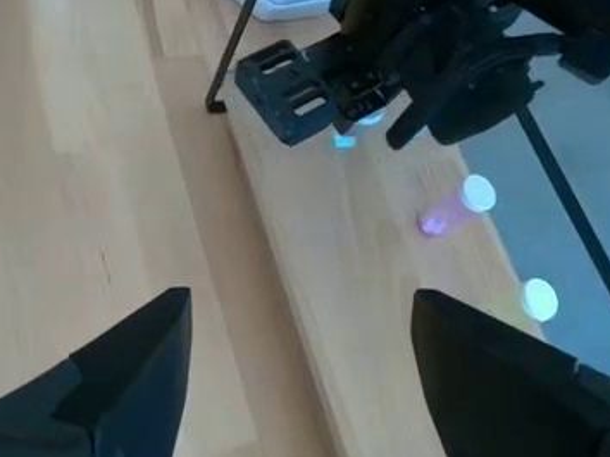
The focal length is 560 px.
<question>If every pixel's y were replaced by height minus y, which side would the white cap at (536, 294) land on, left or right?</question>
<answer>right</answer>
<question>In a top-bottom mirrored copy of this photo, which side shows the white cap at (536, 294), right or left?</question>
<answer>right</answer>
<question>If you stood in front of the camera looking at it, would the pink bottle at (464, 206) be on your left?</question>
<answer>yes</answer>
